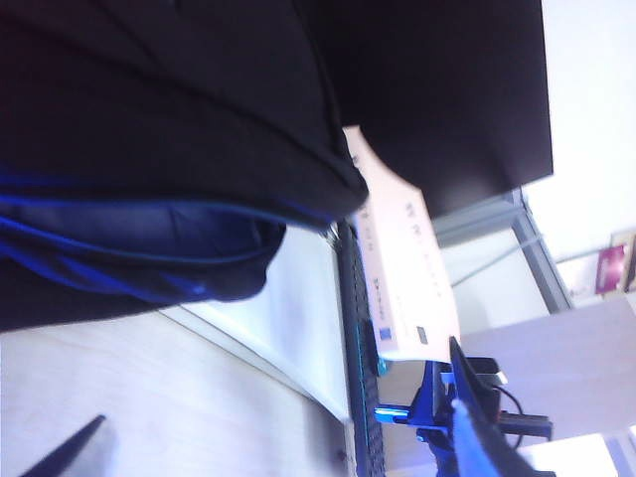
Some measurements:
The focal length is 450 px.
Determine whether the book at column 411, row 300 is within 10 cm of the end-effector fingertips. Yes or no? no
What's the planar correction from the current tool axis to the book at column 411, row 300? right by 8.2 cm, then down by 16.1 cm
